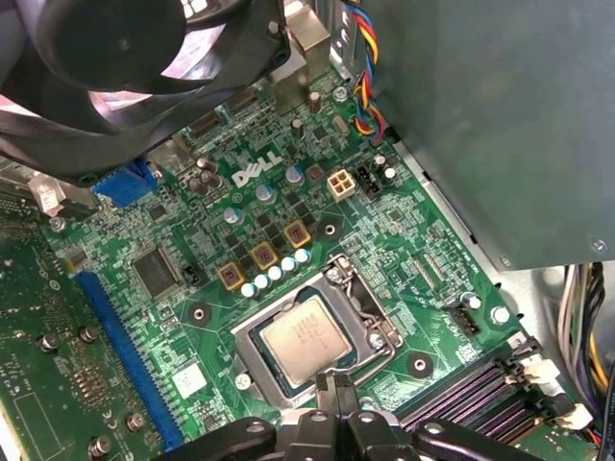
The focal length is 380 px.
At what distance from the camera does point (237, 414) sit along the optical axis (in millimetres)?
176

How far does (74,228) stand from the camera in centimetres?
19.4

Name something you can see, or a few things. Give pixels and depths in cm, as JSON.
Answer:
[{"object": "fan", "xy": [135, 66], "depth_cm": 10.6}, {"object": "cpu", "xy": [305, 338], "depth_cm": 17.4}, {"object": "green motherboard", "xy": [241, 206], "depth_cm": 19.2}]

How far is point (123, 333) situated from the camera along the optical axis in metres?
0.181

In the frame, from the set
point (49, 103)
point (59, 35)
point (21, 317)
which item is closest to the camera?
point (59, 35)

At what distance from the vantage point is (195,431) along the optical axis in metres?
0.174

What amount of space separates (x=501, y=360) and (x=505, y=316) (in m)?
0.020

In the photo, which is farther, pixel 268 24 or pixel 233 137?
pixel 233 137

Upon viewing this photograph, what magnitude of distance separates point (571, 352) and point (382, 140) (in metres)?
0.131

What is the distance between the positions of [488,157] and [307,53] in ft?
0.309

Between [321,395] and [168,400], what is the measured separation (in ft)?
0.277

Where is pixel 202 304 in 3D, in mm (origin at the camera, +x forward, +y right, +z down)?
(185, -51, 34)

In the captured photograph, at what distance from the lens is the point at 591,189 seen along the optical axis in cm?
10.4

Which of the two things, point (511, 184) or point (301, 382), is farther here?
point (301, 382)

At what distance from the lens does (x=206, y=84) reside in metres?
0.139

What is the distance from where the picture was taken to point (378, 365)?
176 mm

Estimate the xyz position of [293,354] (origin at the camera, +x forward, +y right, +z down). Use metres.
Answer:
(0.174, -0.007, 0.055)

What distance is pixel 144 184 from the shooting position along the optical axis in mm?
189
